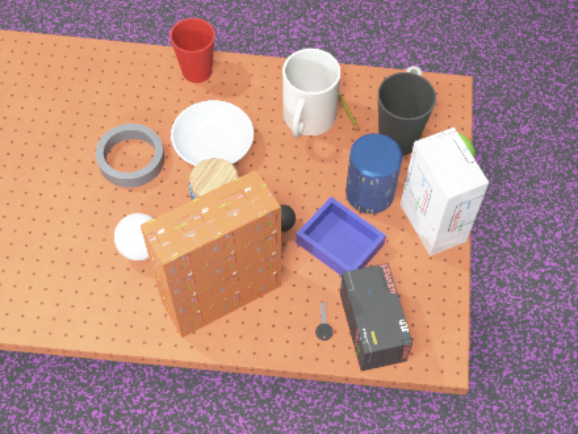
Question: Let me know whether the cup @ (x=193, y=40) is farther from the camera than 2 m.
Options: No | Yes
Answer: No

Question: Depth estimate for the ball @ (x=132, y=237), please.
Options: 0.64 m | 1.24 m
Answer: 1.24 m

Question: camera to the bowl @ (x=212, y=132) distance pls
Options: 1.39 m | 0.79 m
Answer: 1.39 m

